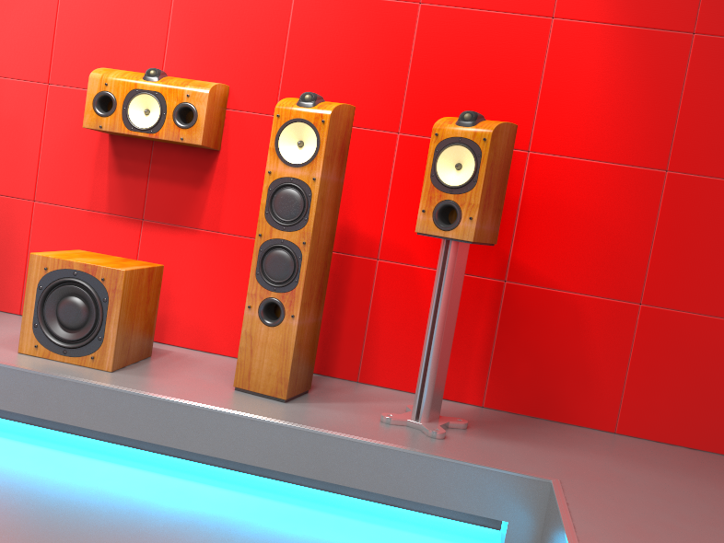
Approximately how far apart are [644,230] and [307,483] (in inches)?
60.8

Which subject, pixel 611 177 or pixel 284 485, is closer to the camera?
pixel 284 485

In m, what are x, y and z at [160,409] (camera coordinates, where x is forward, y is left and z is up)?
(2.57, 0.64, -0.44)

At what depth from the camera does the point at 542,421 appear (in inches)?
123

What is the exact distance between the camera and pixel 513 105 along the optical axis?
10.3 ft

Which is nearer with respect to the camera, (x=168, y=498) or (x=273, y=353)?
(x=168, y=498)

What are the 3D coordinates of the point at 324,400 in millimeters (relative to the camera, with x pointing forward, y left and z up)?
(2889, 133, -459)

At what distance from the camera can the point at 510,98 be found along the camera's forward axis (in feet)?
10.3

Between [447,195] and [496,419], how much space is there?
92 cm

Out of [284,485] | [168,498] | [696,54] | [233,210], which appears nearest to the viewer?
[168,498]

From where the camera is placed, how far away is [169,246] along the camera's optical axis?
336cm

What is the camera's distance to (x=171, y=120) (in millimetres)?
3087

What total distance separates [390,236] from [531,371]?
2.47ft

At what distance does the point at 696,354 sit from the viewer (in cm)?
308

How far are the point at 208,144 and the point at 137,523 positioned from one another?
1.52 metres

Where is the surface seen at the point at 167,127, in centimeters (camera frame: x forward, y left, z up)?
(309, 74, 55)

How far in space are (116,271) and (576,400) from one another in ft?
5.81

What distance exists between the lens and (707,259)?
306 centimetres

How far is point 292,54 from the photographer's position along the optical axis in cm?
324

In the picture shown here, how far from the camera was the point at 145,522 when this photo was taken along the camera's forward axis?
2.22m

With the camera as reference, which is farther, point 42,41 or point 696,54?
point 42,41

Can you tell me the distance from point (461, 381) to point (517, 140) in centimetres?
95

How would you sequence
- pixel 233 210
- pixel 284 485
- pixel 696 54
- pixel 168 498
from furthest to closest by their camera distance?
1. pixel 233 210
2. pixel 696 54
3. pixel 284 485
4. pixel 168 498
